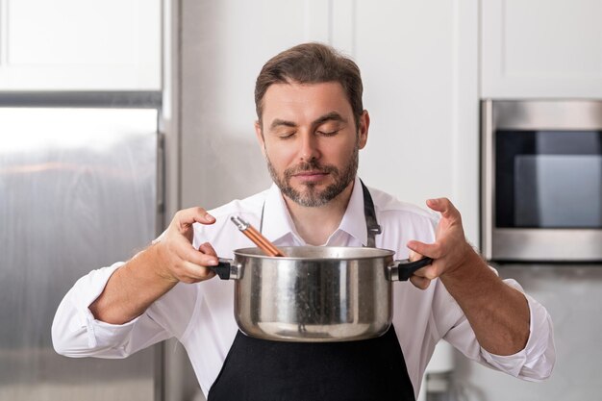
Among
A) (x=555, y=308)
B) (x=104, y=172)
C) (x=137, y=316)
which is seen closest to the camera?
(x=137, y=316)

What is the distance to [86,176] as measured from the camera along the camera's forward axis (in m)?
2.06

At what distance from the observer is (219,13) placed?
7.62 feet

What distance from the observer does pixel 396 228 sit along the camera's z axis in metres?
1.47

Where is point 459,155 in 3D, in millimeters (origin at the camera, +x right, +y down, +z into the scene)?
(476, -136, 2285)

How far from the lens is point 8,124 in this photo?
6.86 ft

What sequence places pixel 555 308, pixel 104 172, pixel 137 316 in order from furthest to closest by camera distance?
pixel 555 308 > pixel 104 172 > pixel 137 316

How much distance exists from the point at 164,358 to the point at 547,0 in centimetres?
154

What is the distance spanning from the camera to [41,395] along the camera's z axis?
2070mm

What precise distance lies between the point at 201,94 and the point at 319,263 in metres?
1.51

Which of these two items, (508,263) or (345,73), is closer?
(345,73)

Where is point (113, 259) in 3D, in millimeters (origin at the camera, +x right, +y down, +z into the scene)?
(-508, 159, 2064)

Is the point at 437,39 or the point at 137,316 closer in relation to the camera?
the point at 137,316

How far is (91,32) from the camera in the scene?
214cm

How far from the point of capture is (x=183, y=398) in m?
2.29

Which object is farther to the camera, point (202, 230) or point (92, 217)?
point (92, 217)

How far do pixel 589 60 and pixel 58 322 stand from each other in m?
1.75

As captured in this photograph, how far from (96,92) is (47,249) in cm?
47

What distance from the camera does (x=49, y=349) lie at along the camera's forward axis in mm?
2072

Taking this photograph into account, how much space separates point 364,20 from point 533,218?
0.78 meters

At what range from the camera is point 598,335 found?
8.00 ft

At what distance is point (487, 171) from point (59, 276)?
1263 millimetres

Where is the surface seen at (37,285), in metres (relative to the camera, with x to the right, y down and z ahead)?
(-0.72, 0.23, 2.08)
